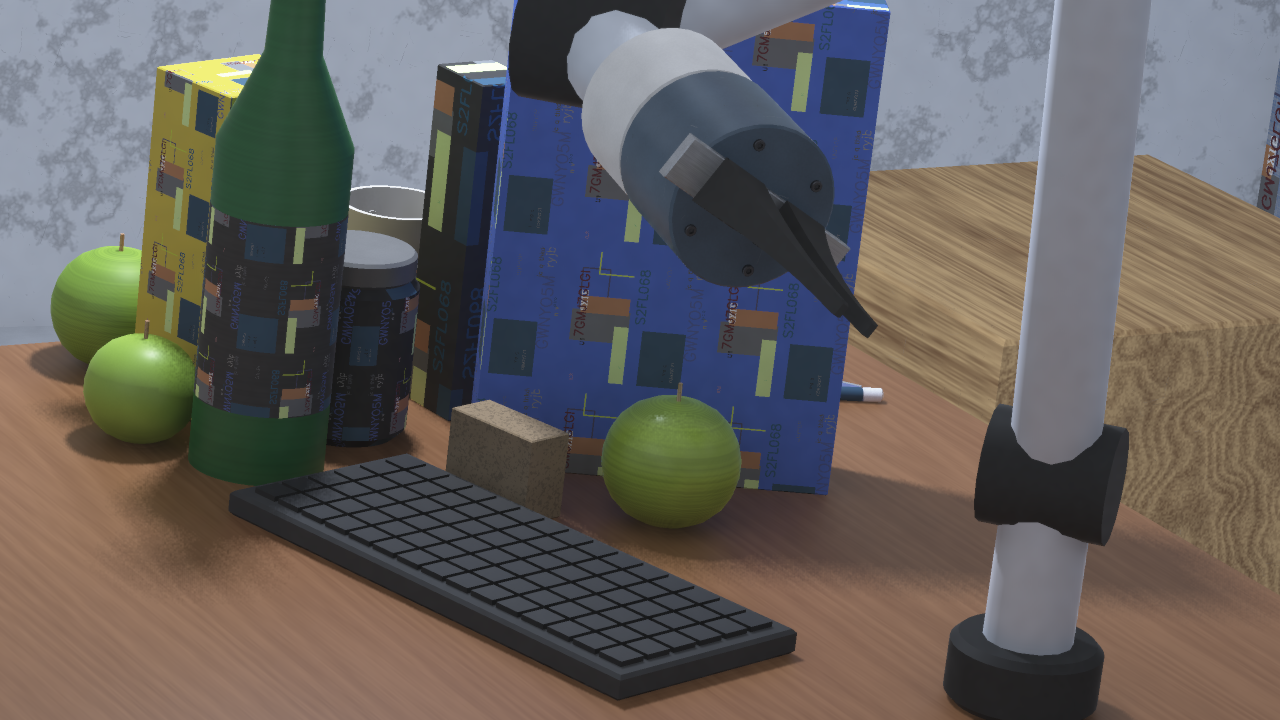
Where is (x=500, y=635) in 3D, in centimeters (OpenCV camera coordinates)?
(-7.1, 14.1, 252.0)

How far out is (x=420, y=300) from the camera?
285.7cm

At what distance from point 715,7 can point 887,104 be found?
13.085 feet

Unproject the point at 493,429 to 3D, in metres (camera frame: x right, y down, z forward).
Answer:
(-0.080, 0.038, 2.697)

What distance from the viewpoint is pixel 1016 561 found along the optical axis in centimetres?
248.5

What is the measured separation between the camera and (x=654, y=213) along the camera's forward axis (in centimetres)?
201.4

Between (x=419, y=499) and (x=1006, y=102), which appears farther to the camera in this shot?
(x=1006, y=102)

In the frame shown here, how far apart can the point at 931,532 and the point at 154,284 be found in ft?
1.521

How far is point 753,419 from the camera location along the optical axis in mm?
2779

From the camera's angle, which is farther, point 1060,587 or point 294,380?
point 294,380

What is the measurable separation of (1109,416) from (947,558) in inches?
49.75

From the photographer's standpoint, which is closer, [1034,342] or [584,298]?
[1034,342]

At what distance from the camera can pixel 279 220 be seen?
266.0 cm

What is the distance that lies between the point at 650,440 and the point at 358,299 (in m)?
0.194

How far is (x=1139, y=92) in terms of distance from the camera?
2.373 metres

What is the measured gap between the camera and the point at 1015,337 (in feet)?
12.784

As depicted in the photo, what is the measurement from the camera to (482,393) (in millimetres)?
2765

